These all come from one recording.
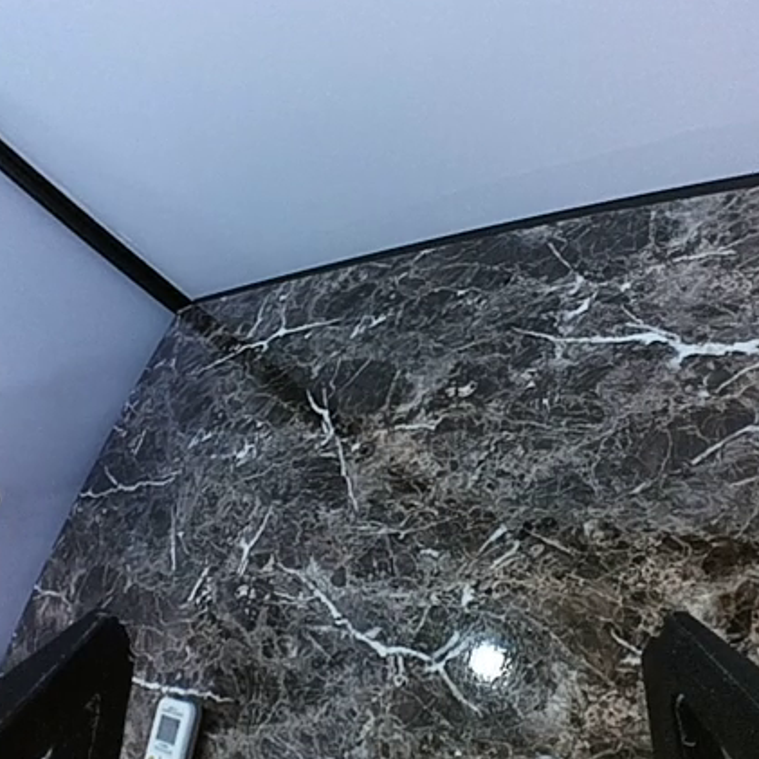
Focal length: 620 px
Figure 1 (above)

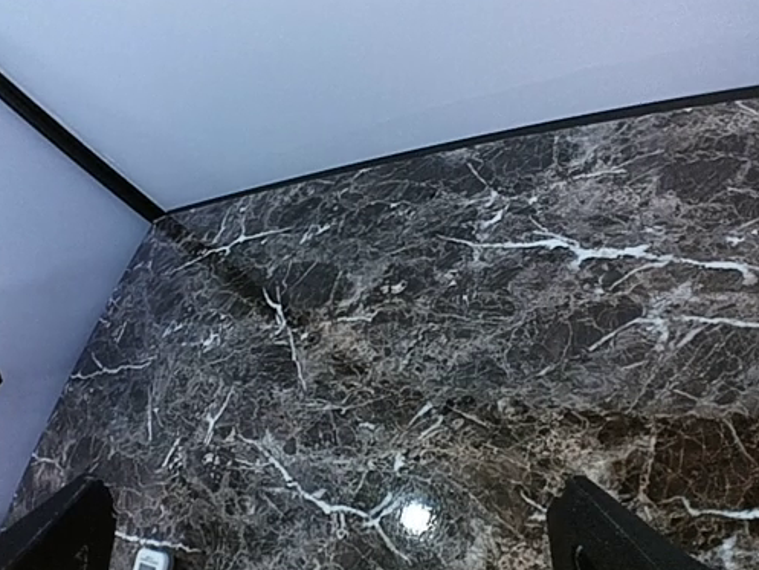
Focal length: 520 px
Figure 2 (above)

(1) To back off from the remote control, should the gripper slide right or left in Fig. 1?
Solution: right
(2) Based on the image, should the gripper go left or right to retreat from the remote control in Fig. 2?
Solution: right
